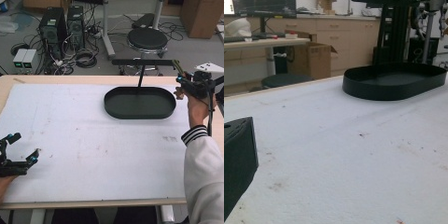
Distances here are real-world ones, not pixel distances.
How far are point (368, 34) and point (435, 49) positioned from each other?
125.8 centimetres

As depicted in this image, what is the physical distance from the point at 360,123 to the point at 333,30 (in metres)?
2.731

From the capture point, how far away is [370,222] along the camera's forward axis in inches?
6.29

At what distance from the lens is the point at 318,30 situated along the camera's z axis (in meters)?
2.705

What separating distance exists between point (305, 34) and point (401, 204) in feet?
7.325

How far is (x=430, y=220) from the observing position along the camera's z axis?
162mm

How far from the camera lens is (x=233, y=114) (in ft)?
1.115

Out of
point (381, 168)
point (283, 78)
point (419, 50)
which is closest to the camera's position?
point (381, 168)

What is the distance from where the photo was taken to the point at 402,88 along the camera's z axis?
0.402m

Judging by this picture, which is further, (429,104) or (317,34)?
(317,34)

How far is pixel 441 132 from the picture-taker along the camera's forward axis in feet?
0.964

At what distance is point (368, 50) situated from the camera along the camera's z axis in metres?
3.301

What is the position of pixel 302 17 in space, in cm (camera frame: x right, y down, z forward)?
(-38.6, -108.3, 252.9)

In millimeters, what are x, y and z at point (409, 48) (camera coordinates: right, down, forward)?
(1227, -1058, 3609)

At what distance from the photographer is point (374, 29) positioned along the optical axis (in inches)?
127.59

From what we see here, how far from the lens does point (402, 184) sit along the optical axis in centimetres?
19.8

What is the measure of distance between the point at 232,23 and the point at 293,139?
1692mm

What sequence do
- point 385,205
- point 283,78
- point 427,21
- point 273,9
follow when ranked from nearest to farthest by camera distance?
1. point 385,205
2. point 283,78
3. point 273,9
4. point 427,21

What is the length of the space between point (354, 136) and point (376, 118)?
0.228ft

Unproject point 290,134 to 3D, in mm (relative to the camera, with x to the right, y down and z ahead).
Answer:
(-59, 29, 283)

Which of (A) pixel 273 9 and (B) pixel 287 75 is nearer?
(B) pixel 287 75

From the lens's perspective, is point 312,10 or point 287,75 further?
point 312,10

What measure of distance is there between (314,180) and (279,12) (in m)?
1.937
